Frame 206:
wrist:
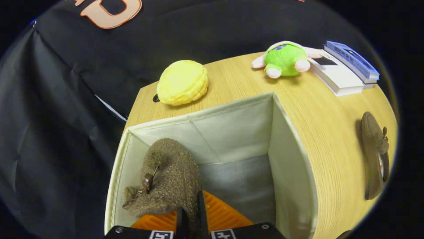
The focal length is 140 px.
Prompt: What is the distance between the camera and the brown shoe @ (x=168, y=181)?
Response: Roughly 4.3 inches.

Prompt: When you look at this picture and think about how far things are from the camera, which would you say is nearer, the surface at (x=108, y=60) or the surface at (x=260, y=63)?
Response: The surface at (x=260, y=63) is nearer.

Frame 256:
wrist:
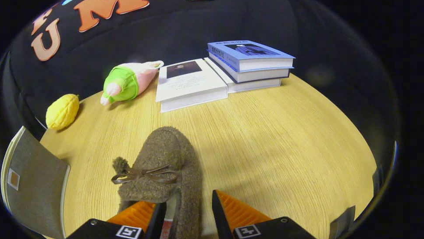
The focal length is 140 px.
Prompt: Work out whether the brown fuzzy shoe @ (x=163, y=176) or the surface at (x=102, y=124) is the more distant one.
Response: The surface at (x=102, y=124), I'd say.

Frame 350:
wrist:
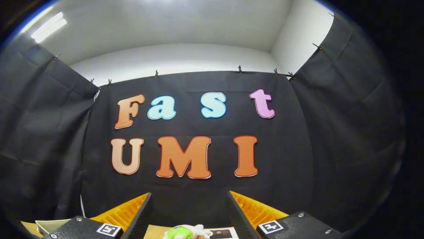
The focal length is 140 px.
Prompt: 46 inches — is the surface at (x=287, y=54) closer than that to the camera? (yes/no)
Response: No

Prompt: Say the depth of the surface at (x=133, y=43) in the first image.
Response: That's 19.7 inches.

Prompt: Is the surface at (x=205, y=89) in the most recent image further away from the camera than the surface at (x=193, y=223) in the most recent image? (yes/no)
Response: Yes

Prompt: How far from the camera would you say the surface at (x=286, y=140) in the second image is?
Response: 9.2 inches.

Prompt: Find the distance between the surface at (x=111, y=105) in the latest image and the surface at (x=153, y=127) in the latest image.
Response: 23.2 inches

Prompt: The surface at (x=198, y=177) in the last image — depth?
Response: 33.0 inches, roughly.

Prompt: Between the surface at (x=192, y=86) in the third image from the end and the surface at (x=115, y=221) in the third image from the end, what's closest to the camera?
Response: The surface at (x=115, y=221) in the third image from the end, I think.

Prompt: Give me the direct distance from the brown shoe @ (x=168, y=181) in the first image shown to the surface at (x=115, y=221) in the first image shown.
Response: 3.4 inches or so.

